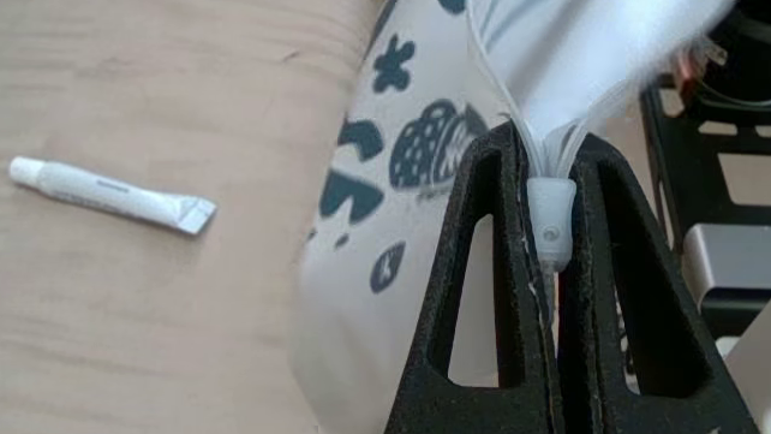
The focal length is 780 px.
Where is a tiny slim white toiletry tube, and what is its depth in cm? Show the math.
Pixel: (113, 194)
Edge pixels: (9, 170), (210, 220)
Size in the image = √((210 − 9)² + (220 − 170)²) = 207 px
True size ≈ 7.6 cm
Distance from the camera = focal length × true size ÷ size in the image = 780 × 7.6 ÷ 207 = 28.6 cm
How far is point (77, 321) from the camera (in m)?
0.258
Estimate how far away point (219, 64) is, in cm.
34.8
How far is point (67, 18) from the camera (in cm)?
35.1
